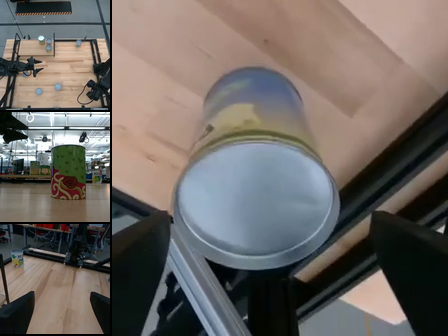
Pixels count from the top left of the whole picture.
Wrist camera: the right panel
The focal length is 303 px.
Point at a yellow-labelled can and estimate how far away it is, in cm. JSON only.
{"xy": [253, 178], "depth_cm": 10.6}
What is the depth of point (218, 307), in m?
0.233
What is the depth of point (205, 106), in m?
0.174
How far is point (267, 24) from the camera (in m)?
0.170
